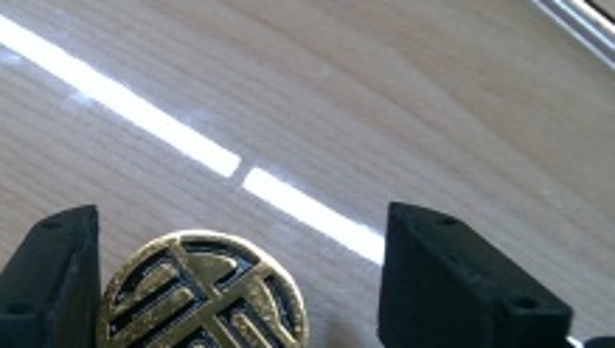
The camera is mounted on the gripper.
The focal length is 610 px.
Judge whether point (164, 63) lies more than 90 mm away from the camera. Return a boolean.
true

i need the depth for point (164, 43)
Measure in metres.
approx. 0.150 m

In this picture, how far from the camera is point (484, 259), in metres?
approx. 0.084 m

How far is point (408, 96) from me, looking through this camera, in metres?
approx. 0.153 m

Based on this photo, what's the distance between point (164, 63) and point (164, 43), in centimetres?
approx. 0.6 cm

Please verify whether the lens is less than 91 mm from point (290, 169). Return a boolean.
false

